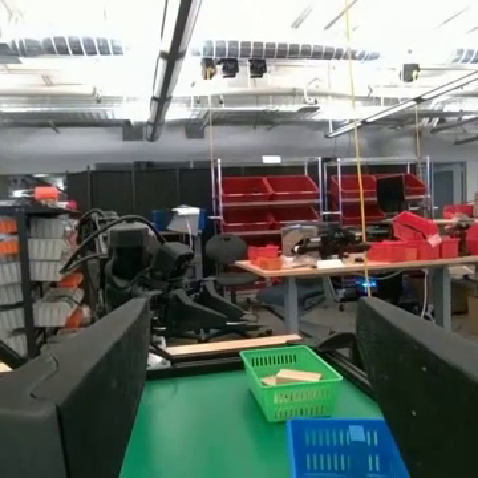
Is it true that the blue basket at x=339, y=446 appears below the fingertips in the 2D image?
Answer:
Yes.
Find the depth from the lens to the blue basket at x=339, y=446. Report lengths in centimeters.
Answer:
44.5 cm.
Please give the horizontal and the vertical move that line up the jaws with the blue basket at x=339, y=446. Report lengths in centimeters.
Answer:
Right 12.5 cm and down 30.1 cm.
